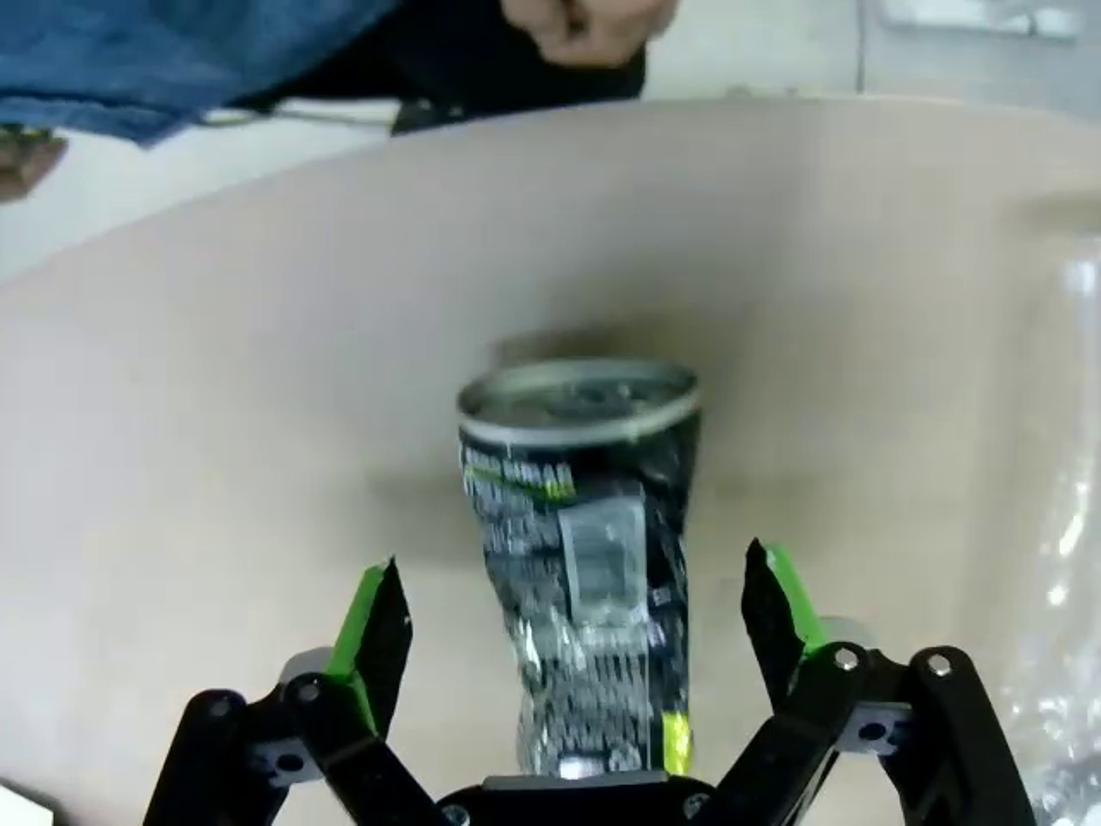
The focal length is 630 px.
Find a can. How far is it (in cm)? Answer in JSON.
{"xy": [578, 448], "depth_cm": 11.5}
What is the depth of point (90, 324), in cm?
16.1
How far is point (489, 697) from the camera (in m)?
0.19
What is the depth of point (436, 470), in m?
0.17
